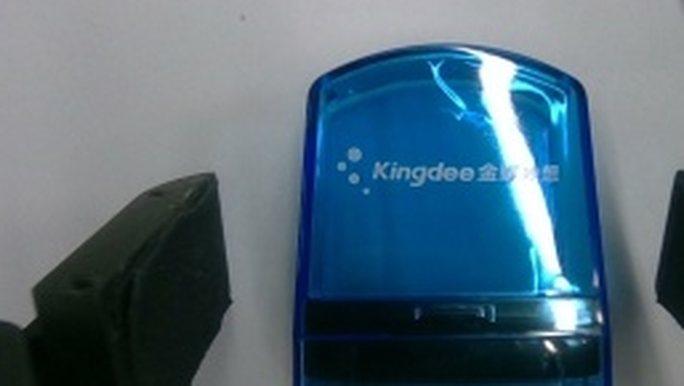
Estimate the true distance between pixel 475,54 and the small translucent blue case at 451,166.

0.8 in

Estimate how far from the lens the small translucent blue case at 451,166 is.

3.7 in

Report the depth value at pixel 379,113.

3.8 in

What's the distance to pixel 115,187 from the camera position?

4.6 in

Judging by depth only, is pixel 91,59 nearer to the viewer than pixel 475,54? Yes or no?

No

